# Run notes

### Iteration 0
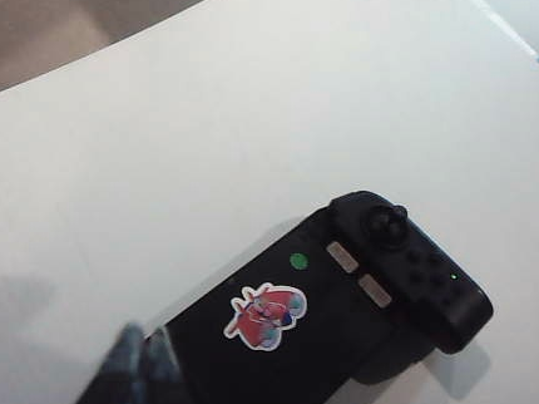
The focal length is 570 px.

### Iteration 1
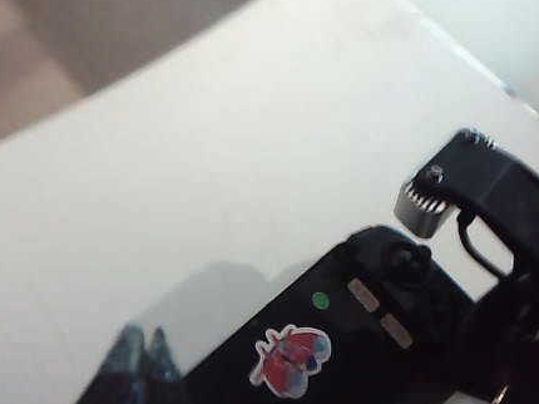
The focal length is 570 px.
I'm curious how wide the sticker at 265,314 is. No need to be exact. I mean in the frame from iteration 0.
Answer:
~0.04 m
